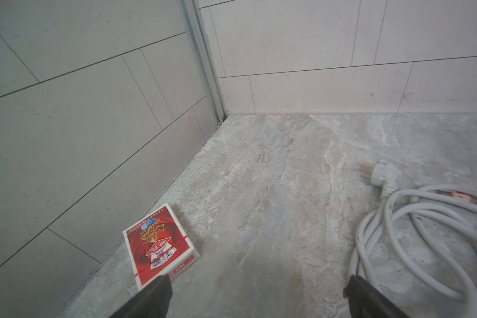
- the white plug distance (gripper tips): 0.195 metres
